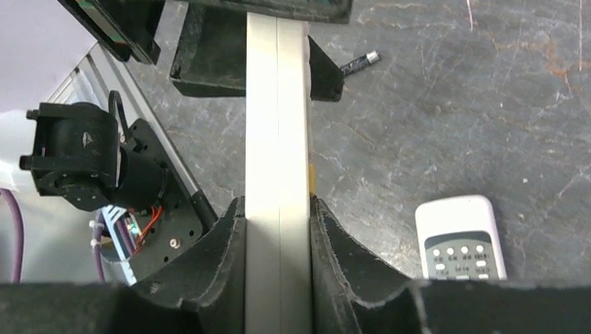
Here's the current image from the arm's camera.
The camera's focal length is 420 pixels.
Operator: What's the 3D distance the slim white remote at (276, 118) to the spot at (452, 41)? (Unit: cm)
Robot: 29.2 cm
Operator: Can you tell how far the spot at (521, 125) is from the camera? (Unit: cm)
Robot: 32.1 cm
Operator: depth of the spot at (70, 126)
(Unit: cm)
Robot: 36.6 cm
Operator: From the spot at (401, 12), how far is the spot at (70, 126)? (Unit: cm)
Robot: 32.2 cm
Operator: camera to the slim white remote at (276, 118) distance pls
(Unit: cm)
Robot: 13.1 cm
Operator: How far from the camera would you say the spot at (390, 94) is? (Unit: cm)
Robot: 38.0 cm
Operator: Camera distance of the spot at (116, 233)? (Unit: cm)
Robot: 49.7 cm
